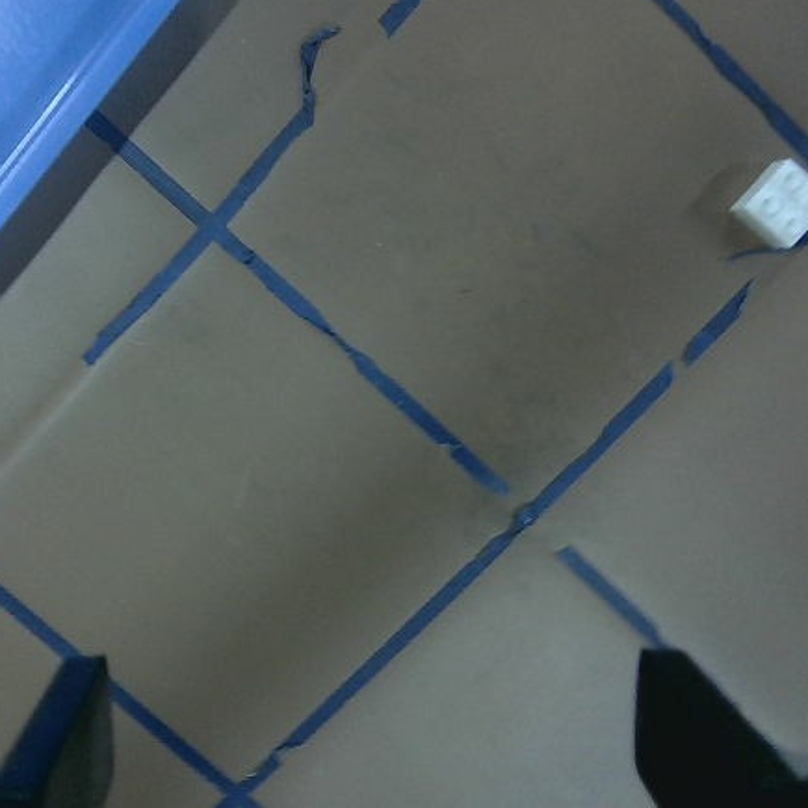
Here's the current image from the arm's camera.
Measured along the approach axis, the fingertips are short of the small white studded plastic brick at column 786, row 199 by 28.4 centimeters.
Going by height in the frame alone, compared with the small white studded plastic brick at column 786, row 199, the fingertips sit lower.
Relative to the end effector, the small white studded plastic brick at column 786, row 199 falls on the right.
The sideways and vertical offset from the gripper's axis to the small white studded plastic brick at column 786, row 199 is 22.7 centimeters right and 10.8 centimeters up.
